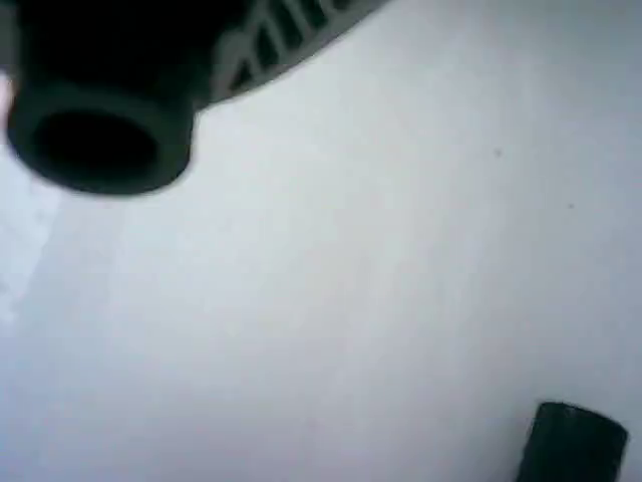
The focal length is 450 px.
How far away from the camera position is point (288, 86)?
0.695ft

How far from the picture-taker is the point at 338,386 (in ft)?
0.784

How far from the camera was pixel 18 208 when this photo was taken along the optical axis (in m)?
0.218

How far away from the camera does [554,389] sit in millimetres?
243

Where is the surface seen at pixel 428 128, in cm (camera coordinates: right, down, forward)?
(5.4, -5.1, 21.8)

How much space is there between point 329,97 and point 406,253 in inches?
3.33

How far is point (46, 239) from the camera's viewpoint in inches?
8.70

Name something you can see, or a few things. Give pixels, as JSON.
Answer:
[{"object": "black sleeve", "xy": [101, 132]}]

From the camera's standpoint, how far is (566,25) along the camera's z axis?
211mm

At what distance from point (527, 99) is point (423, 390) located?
0.154m

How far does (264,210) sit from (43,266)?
0.364 ft

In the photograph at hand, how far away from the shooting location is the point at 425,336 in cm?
23.7

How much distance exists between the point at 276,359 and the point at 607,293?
174 millimetres

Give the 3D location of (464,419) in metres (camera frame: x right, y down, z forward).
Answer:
(0.080, 0.099, 0.244)

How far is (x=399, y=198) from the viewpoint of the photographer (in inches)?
8.79
